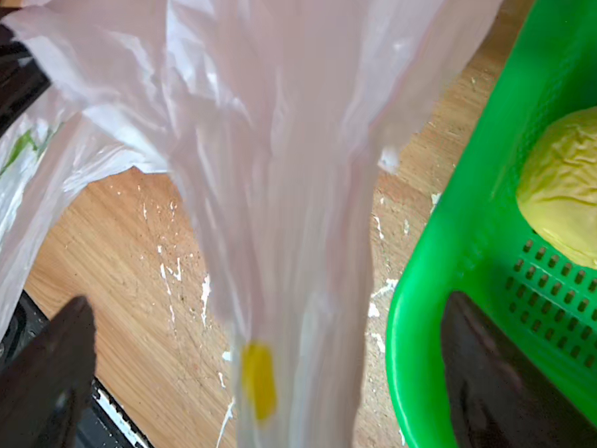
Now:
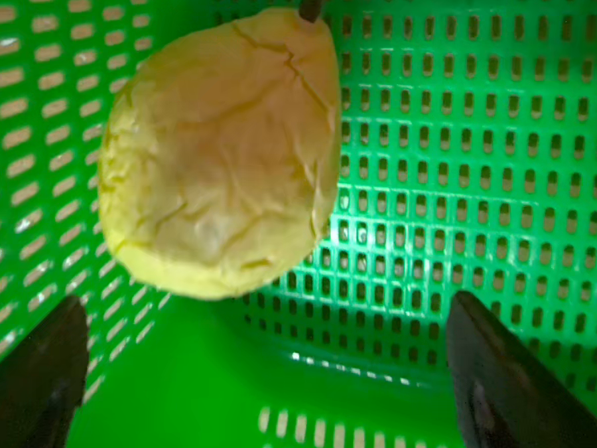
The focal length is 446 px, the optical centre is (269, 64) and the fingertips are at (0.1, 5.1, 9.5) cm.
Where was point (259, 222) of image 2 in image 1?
out of view
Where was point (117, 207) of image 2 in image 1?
[576, 175]
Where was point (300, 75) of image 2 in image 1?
out of view
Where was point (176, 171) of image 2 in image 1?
out of view
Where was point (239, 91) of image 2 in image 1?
out of view
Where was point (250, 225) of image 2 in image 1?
out of view
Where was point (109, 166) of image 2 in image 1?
[578, 152]
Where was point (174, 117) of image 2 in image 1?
out of view
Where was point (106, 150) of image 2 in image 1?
[577, 143]
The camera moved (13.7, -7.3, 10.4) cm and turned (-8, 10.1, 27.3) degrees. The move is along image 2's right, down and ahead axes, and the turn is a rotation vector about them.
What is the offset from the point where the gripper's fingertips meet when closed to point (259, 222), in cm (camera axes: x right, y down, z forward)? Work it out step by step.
Same point in image 1: out of view, so can't triangulate
Depth: about 10.1 cm
Right of the camera: about -0.2 cm
Down from the camera: about 3.3 cm
Offset = (right, down, depth) - fingertips = (-0.2, 3.3, 10.1) - (0.1, 5.1, 9.5) = (-0.3, -1.8, 0.6) cm
Is that point where the fingertips would close? maybe
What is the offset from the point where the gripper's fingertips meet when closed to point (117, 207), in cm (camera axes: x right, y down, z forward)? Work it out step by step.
Same point in image 1: (576, 175)
Lens distortion: small
With the camera's turn undone = (576, 175) rotated by (8, -10.1, -27.3) degrees = (474, -14)
Disparity in x = 474 - 117 = 357 px
Pixels from centre = 474 - 269 = 205 px
Depth = (focal length * move right - pixels from centre * move ahead) / disparity = (446 * 13.7 - 205 * 10.4) / 357 = (6110.2 - 2132) / 357 = 3978.2 / 357 = 11.1 cm
Right of the camera: about -3.8 cm
Down from the camera: about 3.3 cm
Offset = (right, down, depth) - fingertips = (-3.8, 3.3, 11.1) - (0.1, 5.1, 9.5) = (-3.9, -1.8, 1.6) cm
Is that point where the fingertips would close? no
